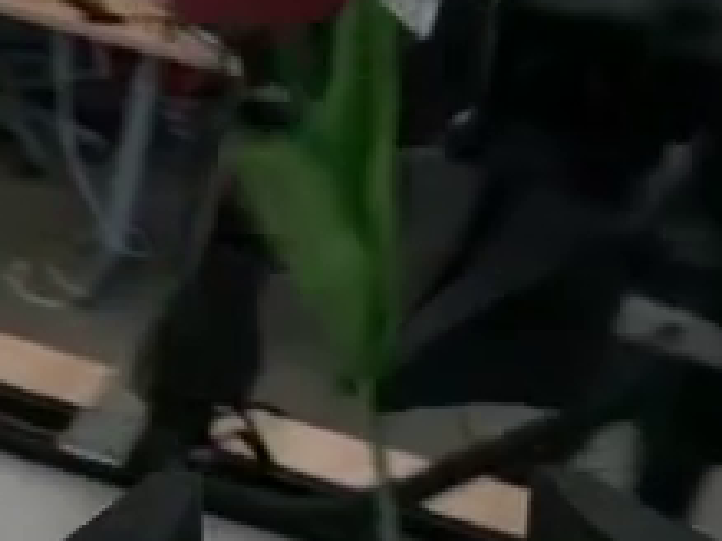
Point [90, 338] to point [684, 433], how far (mm)? No need to be exact. Digits only. 2669
So how far away from us is point [120, 463] in this picture (mm)? No need to be exact. Digits only. 828
Tell me the distance from the viewpoint to point [90, 338]. I need it in mm. No need to be exact. Digits only. 2835
Give me the depth of point [502, 311]. I need it in mm. No need to be exact. Digits only. 275
Say the depth of point [136, 212]. I need it in mm. No need to be exact. Digits only. 3471
Tell me the distance from the viewpoint to point [548, 351]. I need it in mm. No need to be exact. Digits only. 291
How far would I have to move to get from point [120, 463] to point [548, 351] in a straight line (mm)? No need to be exact. Digits only. 603
